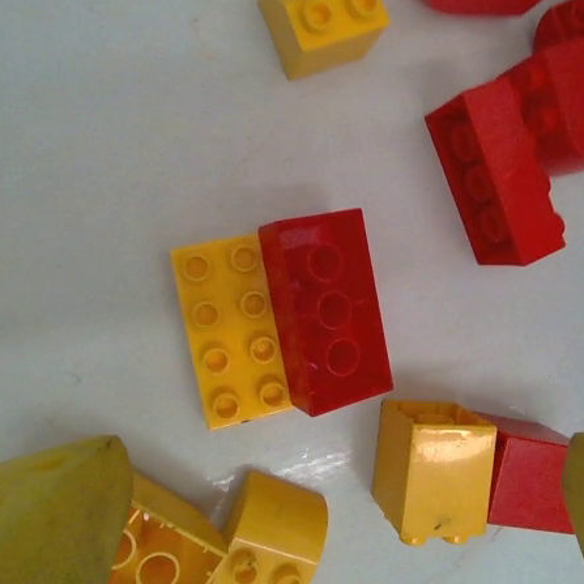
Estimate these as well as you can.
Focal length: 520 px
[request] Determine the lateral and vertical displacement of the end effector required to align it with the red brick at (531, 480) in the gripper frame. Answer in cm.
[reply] Shift 6.6 cm right and 7.3 cm down.
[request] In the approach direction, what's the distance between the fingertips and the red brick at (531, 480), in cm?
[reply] Approx. 6.2 cm.
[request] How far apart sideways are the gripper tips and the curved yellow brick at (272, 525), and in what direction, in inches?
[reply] Around 0.9 in left.
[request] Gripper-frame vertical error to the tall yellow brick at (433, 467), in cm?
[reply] You'd move 6.1 cm down.
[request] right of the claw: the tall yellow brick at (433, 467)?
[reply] Yes
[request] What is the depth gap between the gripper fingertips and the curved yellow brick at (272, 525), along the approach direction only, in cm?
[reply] 4.9 cm or so.
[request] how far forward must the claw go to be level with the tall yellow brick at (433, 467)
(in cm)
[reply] Approximately 5.6 cm.
